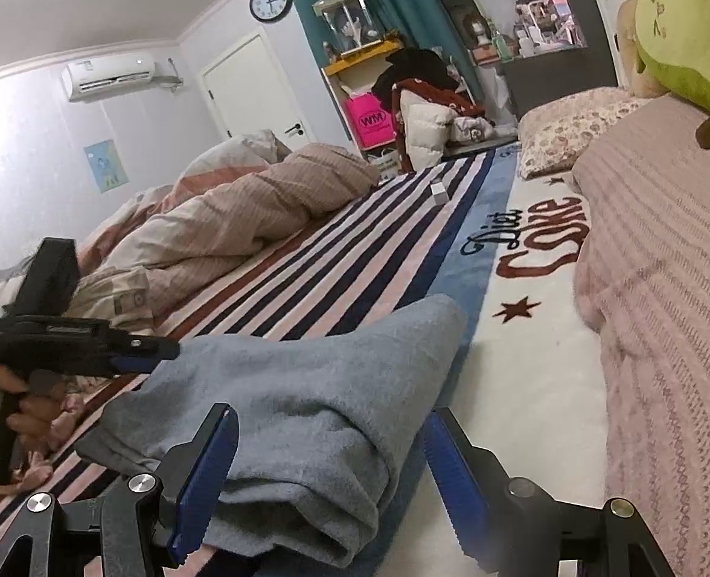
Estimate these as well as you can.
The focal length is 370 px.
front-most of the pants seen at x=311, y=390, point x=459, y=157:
The pants seen at x=311, y=390
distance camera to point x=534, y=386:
0.21 m
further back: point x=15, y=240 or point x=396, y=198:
Point x=15, y=240
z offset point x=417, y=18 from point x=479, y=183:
1.46 m
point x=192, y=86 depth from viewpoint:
3.16 m
